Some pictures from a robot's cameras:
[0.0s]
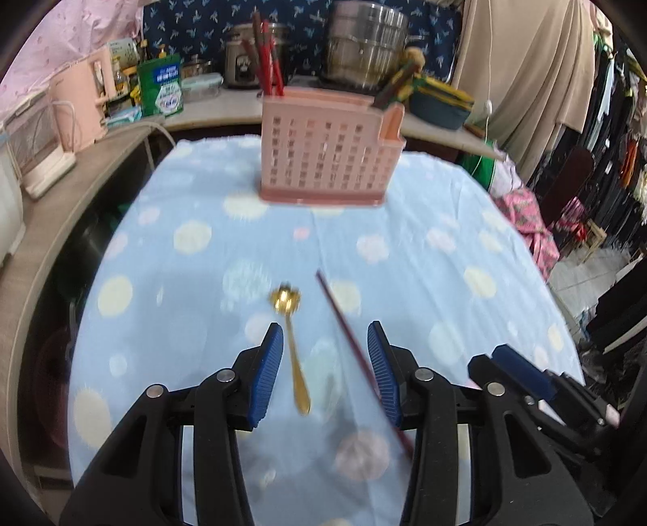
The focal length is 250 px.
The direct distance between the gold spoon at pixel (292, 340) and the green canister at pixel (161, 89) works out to 68 centimetres.
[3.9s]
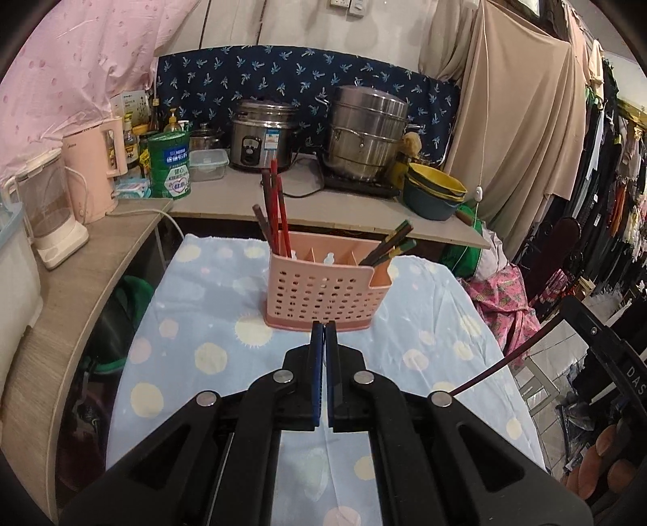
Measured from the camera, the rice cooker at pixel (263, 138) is 75 centimetres away.
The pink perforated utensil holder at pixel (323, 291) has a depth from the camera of 34 centimetres.
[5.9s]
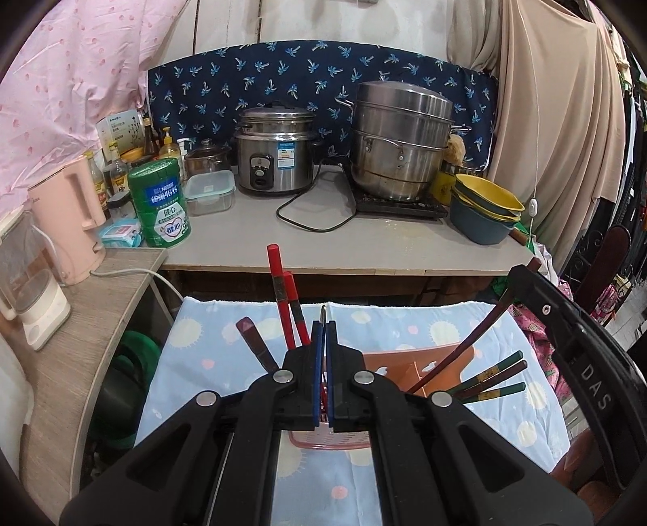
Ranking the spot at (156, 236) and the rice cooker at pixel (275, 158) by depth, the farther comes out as the rice cooker at pixel (275, 158).
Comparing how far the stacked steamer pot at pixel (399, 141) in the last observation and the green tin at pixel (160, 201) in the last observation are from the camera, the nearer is the green tin.
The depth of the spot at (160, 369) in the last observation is 29 centimetres.
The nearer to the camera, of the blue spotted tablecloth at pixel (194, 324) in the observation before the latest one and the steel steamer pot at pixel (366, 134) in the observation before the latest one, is the blue spotted tablecloth.
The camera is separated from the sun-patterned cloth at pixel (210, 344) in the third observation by 34 centimetres.
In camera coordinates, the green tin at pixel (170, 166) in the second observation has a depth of 54 centimetres.
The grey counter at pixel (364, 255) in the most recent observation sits 53 centimetres from the camera.
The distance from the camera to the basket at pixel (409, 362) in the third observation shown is 22 centimetres.
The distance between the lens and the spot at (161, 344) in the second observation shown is 30 centimetres.
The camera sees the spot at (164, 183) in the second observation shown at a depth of 56 centimetres.
